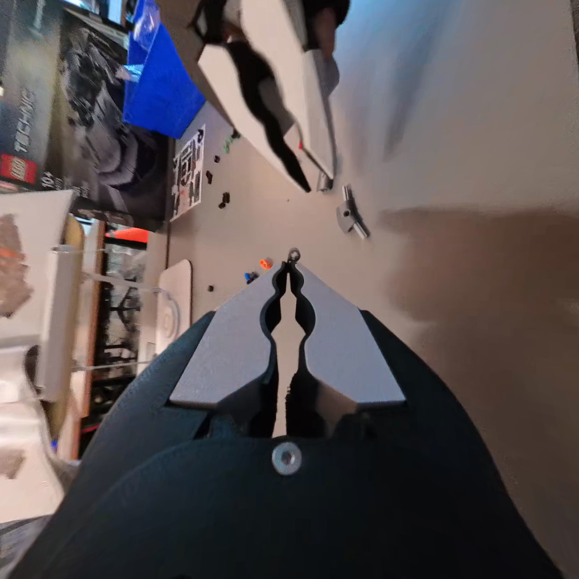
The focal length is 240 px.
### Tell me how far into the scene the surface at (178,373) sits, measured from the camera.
7.1 cm

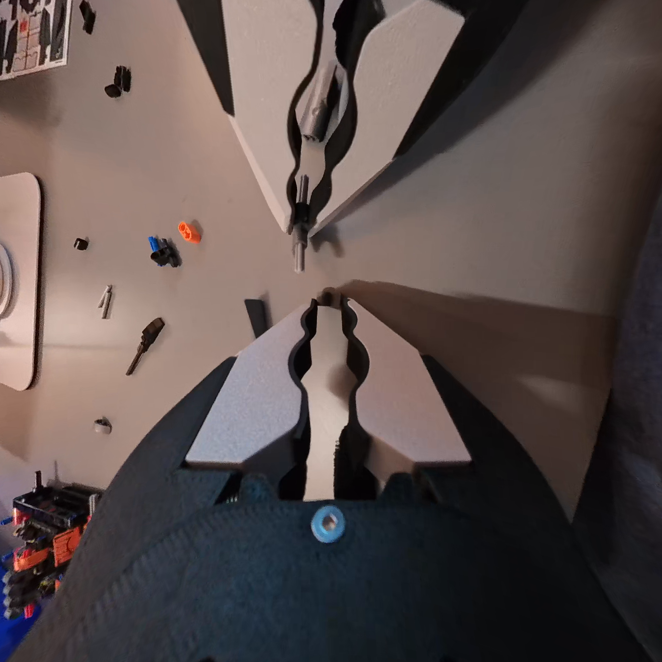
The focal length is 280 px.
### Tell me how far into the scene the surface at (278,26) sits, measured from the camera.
7.5 cm

